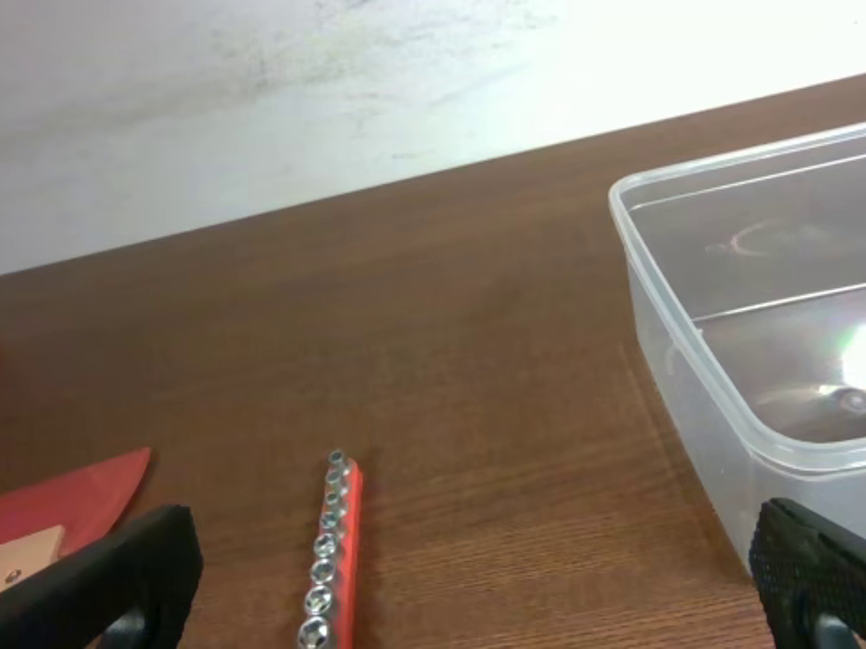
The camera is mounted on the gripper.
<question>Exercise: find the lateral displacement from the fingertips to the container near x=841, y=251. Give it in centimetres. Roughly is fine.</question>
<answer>Just about 20 centimetres right.</answer>
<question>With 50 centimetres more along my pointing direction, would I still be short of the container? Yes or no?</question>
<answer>no</answer>
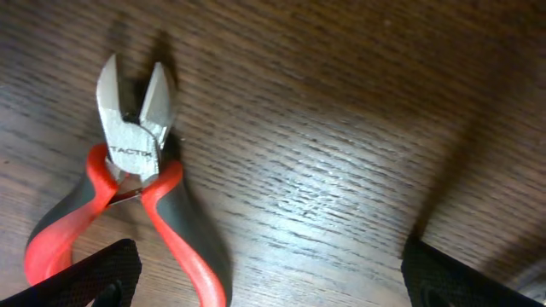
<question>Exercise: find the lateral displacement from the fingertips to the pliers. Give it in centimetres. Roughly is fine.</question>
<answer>Just about 3 centimetres left.</answer>
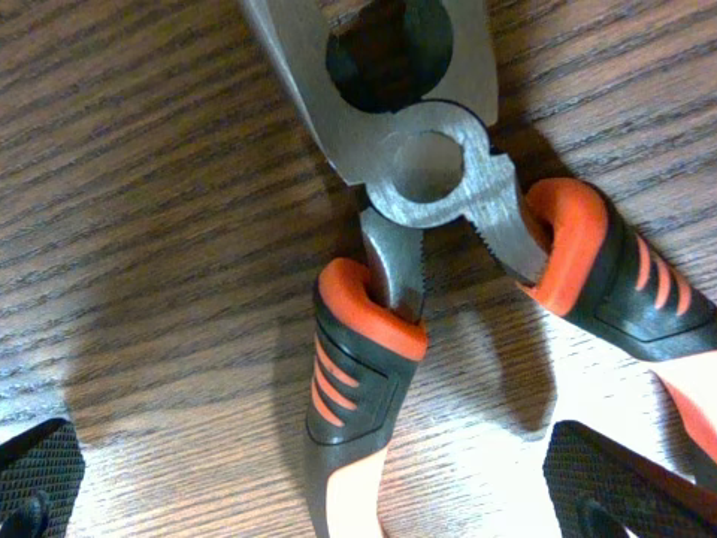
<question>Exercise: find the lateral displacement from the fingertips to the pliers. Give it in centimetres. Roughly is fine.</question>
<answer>Just about 4 centimetres right.</answer>
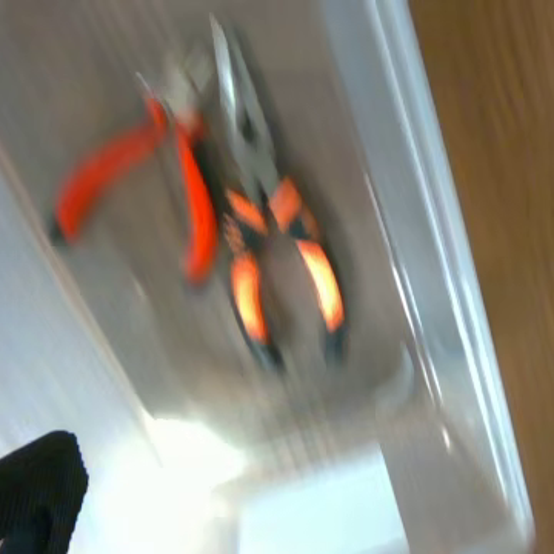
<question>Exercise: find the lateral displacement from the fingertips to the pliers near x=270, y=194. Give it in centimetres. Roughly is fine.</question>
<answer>Just about 3 centimetres left.</answer>
